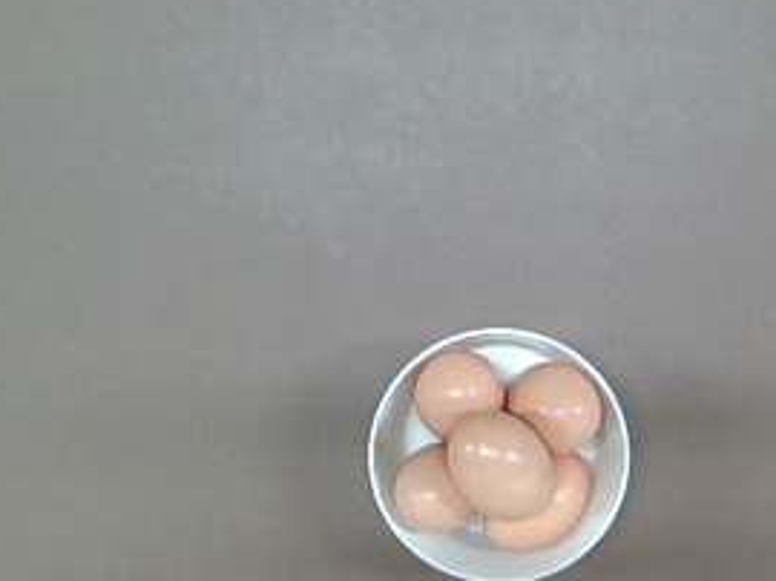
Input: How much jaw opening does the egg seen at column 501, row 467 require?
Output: about 5 centimeters
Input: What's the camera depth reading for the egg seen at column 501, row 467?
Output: about 49 centimeters
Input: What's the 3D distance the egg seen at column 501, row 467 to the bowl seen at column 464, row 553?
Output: about 5 centimeters
